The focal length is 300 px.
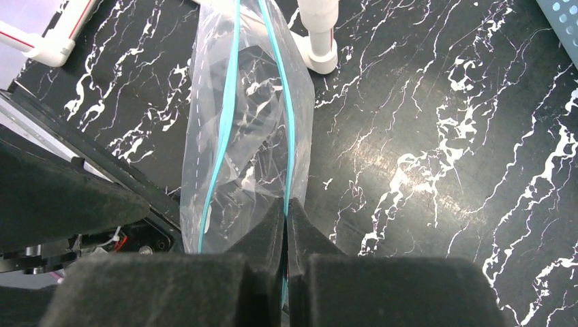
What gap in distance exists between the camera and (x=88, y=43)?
44.7cm

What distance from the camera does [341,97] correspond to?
37.4 centimetres

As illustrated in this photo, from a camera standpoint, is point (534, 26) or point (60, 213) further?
point (534, 26)

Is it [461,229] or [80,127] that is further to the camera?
[80,127]

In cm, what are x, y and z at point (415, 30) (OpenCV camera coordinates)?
(15.7, -16.9, 36.4)

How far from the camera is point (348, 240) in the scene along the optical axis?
0.358 m

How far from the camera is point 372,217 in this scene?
35.5 centimetres

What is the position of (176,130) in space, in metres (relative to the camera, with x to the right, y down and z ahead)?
(-0.157, -0.050, 0.410)

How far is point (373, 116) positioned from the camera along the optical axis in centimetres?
36.5

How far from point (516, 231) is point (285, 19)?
1.247 feet

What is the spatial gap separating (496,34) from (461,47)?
0.041 m

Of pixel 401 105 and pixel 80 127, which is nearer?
pixel 401 105

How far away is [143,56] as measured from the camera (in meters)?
0.429

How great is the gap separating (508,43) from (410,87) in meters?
0.121

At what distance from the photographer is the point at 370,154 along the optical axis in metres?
0.362

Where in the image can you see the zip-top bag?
(239, 157)

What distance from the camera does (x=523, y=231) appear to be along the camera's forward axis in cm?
32.6

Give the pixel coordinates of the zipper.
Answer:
[221,136]

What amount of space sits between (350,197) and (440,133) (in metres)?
0.131
